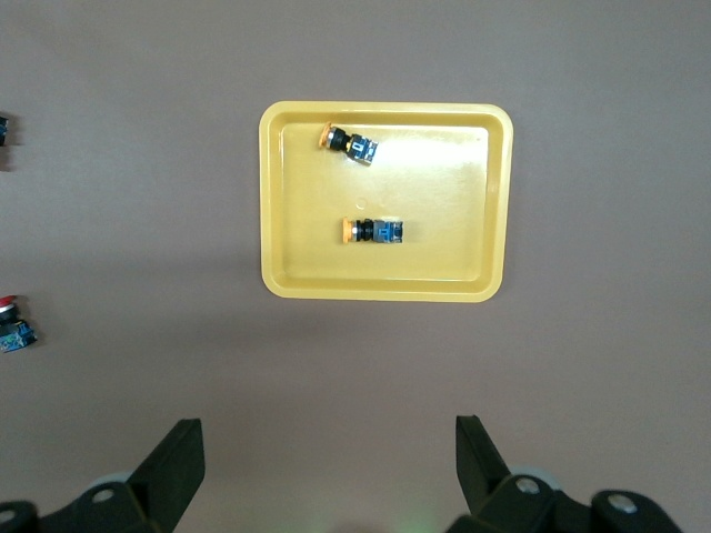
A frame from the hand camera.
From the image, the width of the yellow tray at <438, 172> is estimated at 0.33 meters.
